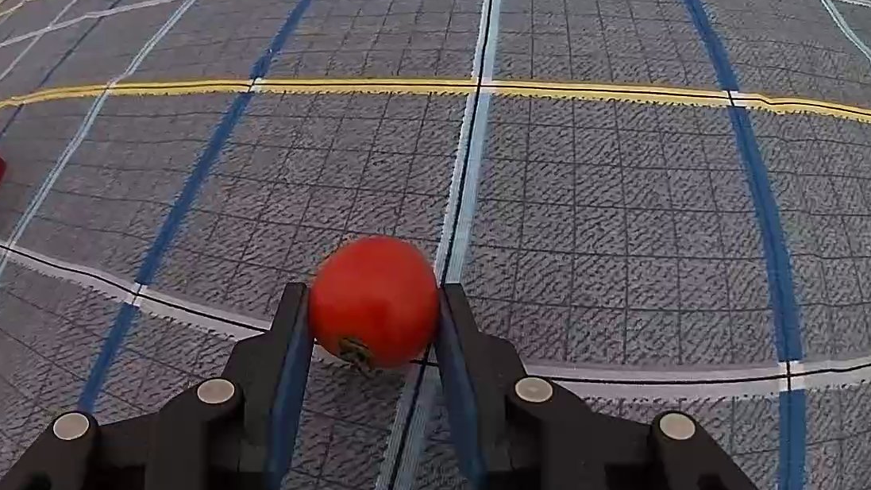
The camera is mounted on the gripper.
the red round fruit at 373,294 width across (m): 0.029
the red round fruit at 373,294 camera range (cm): 10.3
